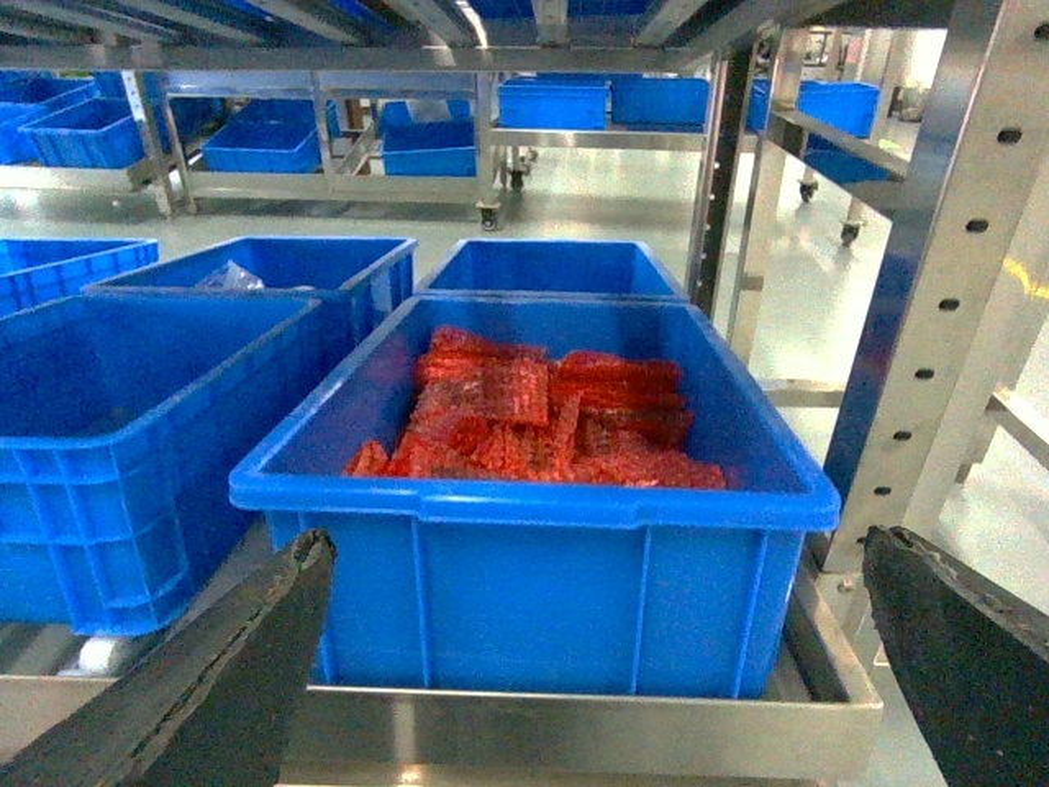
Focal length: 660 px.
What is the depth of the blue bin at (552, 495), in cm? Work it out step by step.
Real size: about 33.4 cm
Edges: (231, 486), (837, 504)
Size in the image = sqrt((837 - 231)^2 + (504 - 486)^2) = 606 px
Depth = focal length * real size / size in the image = 660 * 33.4 / 606 = 36.4 cm
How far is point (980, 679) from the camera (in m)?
0.08
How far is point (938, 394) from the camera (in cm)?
43.5
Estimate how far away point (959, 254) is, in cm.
38.4
